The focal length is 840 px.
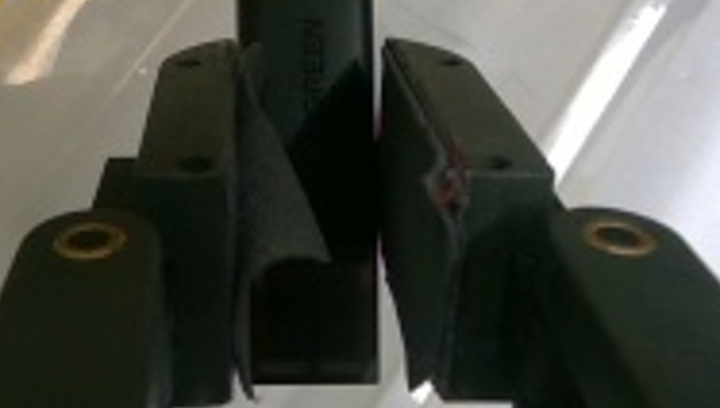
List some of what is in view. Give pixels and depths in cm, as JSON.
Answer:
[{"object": "black block", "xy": [309, 71], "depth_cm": 9.7}]

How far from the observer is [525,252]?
0.275 ft

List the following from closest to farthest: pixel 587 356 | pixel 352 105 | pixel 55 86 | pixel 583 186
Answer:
pixel 587 356 → pixel 352 105 → pixel 55 86 → pixel 583 186

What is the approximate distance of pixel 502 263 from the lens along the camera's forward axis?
8.5 cm

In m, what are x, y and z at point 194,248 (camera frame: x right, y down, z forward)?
(-0.016, 0.004, 0.078)

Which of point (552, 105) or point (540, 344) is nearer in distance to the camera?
point (540, 344)

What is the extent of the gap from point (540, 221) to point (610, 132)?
157 millimetres

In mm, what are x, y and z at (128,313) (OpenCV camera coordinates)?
(-19, 9, 66)

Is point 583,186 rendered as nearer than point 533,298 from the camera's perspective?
No

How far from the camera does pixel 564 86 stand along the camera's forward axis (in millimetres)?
232

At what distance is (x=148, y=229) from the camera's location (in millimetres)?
76

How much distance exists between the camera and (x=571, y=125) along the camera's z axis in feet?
0.755

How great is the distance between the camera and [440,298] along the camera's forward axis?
86 mm

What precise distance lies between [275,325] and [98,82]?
131mm

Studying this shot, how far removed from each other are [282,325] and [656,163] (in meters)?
0.163

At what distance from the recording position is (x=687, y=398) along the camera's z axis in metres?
0.062

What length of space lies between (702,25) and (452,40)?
0.073 m

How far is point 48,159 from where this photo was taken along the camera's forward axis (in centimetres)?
20.0
